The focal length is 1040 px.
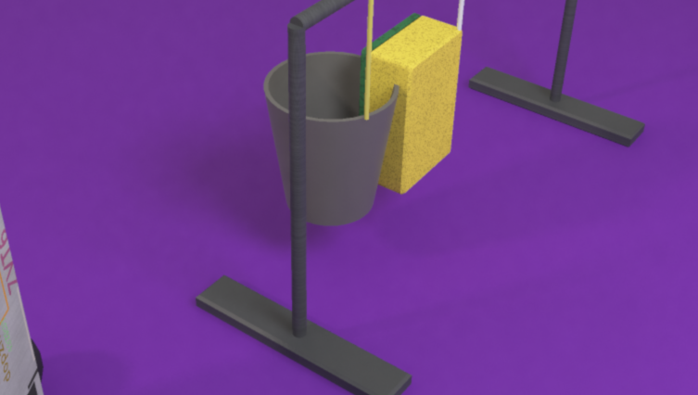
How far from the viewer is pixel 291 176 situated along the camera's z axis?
2.011ft

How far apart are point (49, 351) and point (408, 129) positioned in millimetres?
283

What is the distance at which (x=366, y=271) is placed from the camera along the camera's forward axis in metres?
0.76

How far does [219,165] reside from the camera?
0.87 meters

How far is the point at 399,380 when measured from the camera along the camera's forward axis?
663 mm

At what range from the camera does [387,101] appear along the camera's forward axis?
70.4cm

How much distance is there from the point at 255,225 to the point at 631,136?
0.34m

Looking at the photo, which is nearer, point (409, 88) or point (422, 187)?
point (409, 88)

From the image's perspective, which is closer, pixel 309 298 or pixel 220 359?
pixel 220 359

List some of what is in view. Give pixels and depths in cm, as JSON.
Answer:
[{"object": "cup", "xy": [332, 144], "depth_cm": 66.7}, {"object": "sponge", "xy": [420, 98], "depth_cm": 70.5}]

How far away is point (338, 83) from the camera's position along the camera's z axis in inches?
28.87

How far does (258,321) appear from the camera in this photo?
703 mm

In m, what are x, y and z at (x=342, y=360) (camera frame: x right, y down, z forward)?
(-0.004, 0.106, 0.676)

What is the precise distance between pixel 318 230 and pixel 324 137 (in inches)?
5.95

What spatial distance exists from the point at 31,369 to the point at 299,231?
6.87 inches

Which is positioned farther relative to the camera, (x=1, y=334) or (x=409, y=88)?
(x=409, y=88)

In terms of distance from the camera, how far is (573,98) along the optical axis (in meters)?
0.94

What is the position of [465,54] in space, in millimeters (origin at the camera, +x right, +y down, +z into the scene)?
(114, -140, 1023)
